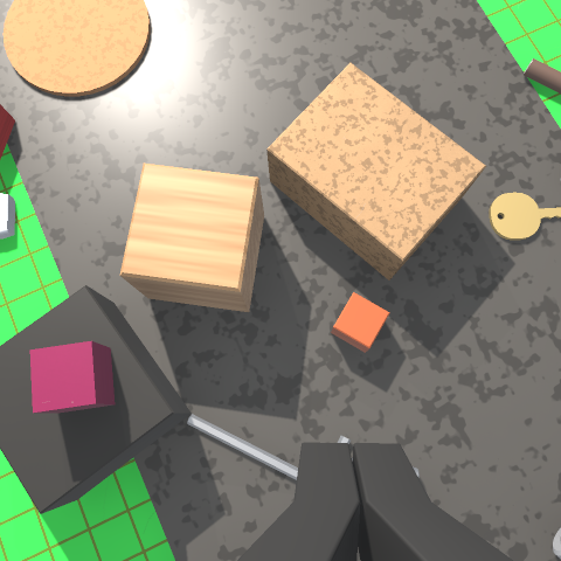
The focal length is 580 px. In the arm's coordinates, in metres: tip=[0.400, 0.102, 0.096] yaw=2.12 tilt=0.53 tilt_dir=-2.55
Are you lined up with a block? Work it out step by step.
Block: at (360, 323)
Spot straight below the gripper: (315, 438)
Error right in the image ≈ 0.022 m
Error up in the image ≈ 0.058 m
Image right, in the arm's axes = (cos(yaw), sin(yaw)) = (cos(2.12), sin(2.12)) = (-0.522, 0.853)
Image up, in the arm's axes = (-sin(yaw), cos(yaw)) = (-0.853, -0.522)
Move = error right × image right + error up × image up = 0.022 × (-0.522, 0.853) + 0.058 × (-0.853, -0.522) = (-0.061, -0.012) m
New position = tip + move = (0.400, 0.102) + (-0.061, -0.012) = (0.339, 0.090) m
Length of the move = √((-0.061)² + (-0.012)²) = 0.062 m
Lined up (within 0.02 m)? 0.062 ≥ 0.02, so no
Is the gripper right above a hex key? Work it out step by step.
Hex key: at (248, 447)
Spot straight below the gripper: (315, 438)
Error right in the image ≈ -0.035 m
Error up in the image ≈ -0.004 m
Image right, in the arm's axes = (cos(yaw), sin(yaw)) = (cos(2.12), sin(2.12)) = (-0.522, 0.853)
Image up, in the arm's axes = (-sin(yaw), cos(yaw)) = (-0.853, -0.522)
Move = error right × image right + error up × image up = -0.035 × (-0.522, 0.853) + (-0.004) × (-0.853, -0.522) = (0.022, -0.028) m
New position = tip + move = (0.400, 0.102) + (0.022, -0.028) = (0.422, 0.074) m
Length of the move = √(0.022² + (-0.028)²) = 0.036 m
Lined up (within 0.02 m)? 0.036 ≥ 0.02, so no
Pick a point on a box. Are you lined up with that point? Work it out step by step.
Box: at (76, 436)
Spot straight below the gripper: (315, 438)
Error right in the image ≈ -0.110 m
Error up in the image ≈ 0.002 m
Image right, in the arm's axes = (cos(yaw), sin(yaw)) = (cos(2.12), sin(2.12)) = (-0.522, 0.853)
Image up, in the arm's axes = (-sin(yaw), cos(yaw)) = (-0.853, -0.522)
Move = error right × image right + error up × image up = -0.110 × (-0.522, 0.853) + 0.002 × (-0.853, -0.522) = (0.056, -0.095) m
New position = tip + move = (0.400, 0.102) + (0.056, -0.095) = (0.456, 0.007) m
Length of the move = √(0.056² + (-0.095)²) = 0.110 m
Lined up (within 0.02 m)? 0.110 ≥ 0.02, so no
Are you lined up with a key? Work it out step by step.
Key: at (520, 215)
Spot straight below the gripper: (315, 438)
Error right in the image ≈ 0.116 m
Error up in the image ≈ 0.122 m
Image right, in the arm's axes = (cos(yaw), sin(yaw)) = (cos(2.12), sin(2.12)) = (-0.522, 0.853)
Image up, in the arm's axes = (-sin(yaw), cos(yaw)) = (-0.853, -0.522)
Move = error right × image right + error up × image up = 0.116 × (-0.522, 0.853) + 0.122 × (-0.853, -0.522) = (-0.165, 0.035) m
New position = tip + move = (0.400, 0.102) + (-0.165, 0.035) = (0.235, 0.137) m
Length of the move = √((-0.165)² + 0.035²) = 0.169 m
Lined up (within 0.02 m)? 0.169 ≥ 0.02, so no
